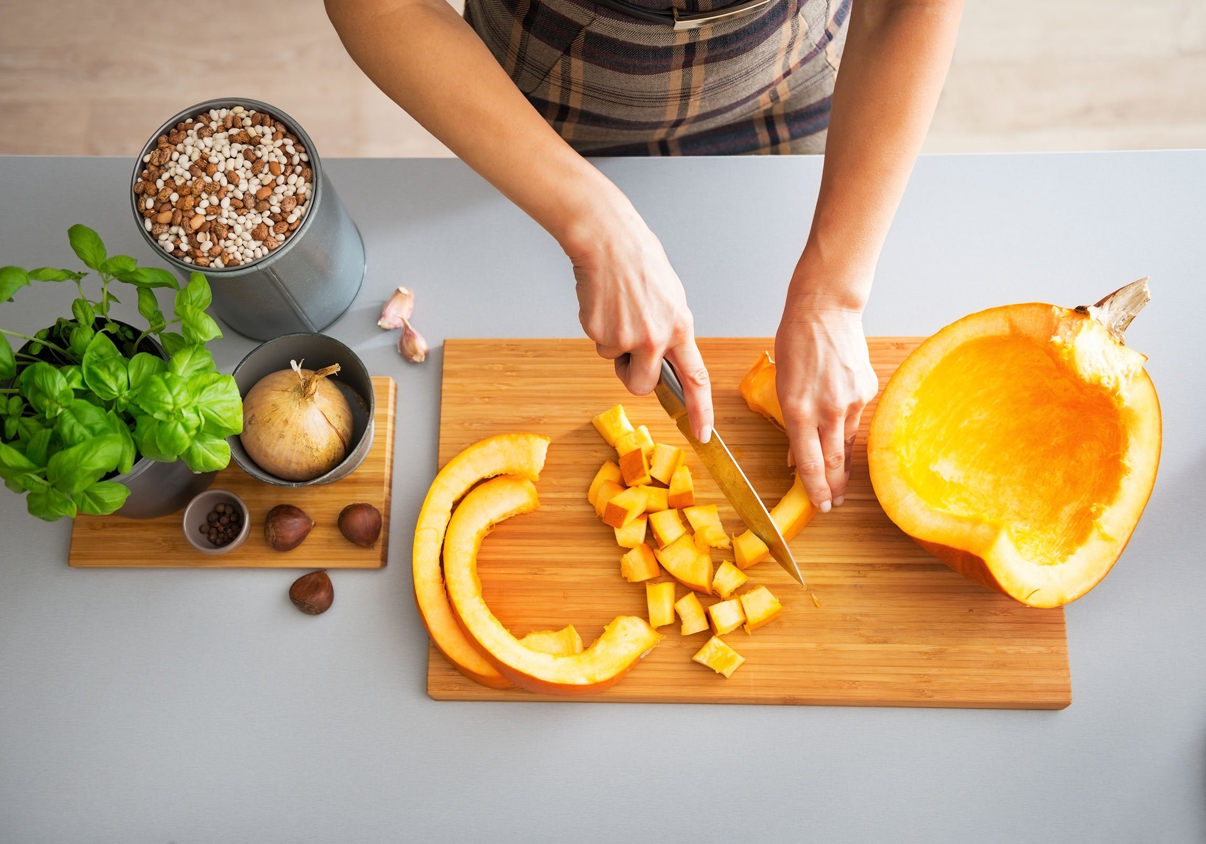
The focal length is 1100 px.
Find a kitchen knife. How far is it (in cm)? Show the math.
Pixel: (726, 474)
Opposite edges: (664, 361), (803, 583)
Size in the image = sqrt((803 - 664)**2 + (583 - 361)**2) = 262 px
Physical size ~ 18.5 cm
Depth = focal length * physical size / size in the image = 1100 * 18.5 / 262 = 77.7 cm
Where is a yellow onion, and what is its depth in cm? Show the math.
Pixel: (297, 423)
Opposite edges: (292, 480), (303, 361)
Size in the image = sqrt((303 - 292)**2 + (480 - 361)**2) = 120 px
Physical size ~ 8.2 cm
Depth = focal length * physical size / size in the image = 1100 * 8.2 / 120 = 75.2 cm
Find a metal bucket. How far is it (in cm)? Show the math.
Pixel: (291, 267)
Opposite edges: (185, 110), (327, 324)
Size in the image = sqrt((327 - 185)**2 + (324 - 110)**2) = 257 px
Physical size ~ 18.4 cm
Depth = focal length * physical size / size in the image = 1100 * 18.4 / 257 = 78.8 cm
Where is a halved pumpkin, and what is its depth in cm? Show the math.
Pixel: (1022, 446)
Opposite edges: (957, 569), (1142, 280)
Size in the image = sqrt((1142 - 957)**2 + (569 - 280)**2) = 343 px
Physical size ~ 24.1 cm
Depth = focal length * physical size / size in the image = 1100 * 24.1 / 343 = 77.3 cm
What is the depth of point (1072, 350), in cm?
74.5
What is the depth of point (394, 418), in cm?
84.1
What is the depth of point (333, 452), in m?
0.77
